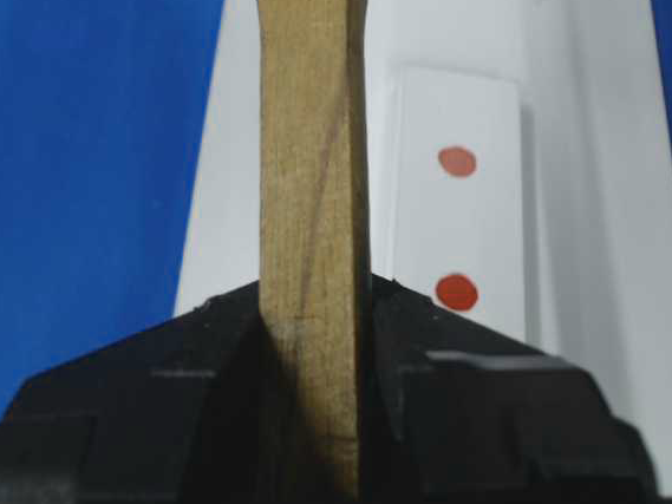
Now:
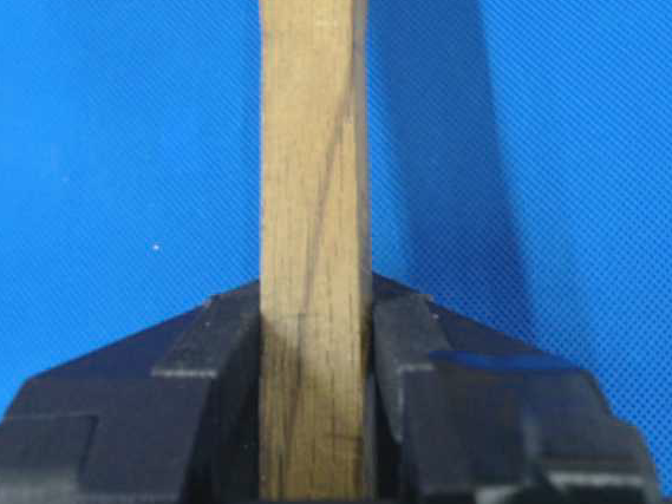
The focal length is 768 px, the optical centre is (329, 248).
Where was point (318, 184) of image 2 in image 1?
moved
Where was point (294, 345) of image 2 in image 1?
moved
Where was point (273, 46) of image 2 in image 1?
moved
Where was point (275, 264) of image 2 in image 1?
moved
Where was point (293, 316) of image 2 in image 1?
moved
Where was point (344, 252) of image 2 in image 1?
moved
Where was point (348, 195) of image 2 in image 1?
moved
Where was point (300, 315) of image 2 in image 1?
moved
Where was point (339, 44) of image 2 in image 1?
moved
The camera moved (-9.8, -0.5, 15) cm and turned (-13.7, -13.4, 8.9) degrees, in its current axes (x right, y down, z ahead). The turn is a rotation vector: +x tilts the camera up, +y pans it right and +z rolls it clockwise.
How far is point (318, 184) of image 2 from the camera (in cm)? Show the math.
Match in image 1: it moved, so can't triangulate
Depth ≈ 12.0 cm
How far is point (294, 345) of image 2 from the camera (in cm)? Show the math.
Match in image 1: it moved, so can't triangulate
Depth ≈ 11.8 cm
